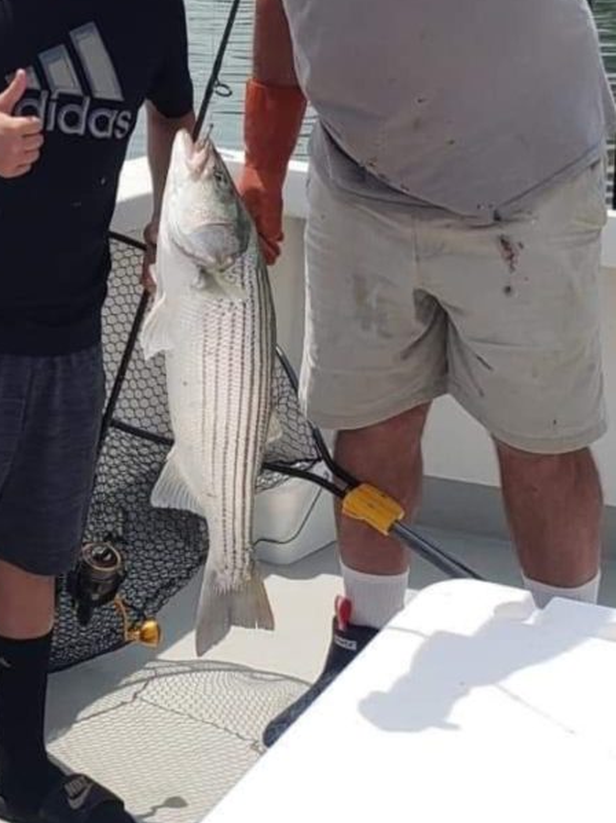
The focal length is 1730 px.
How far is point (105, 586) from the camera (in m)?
3.221
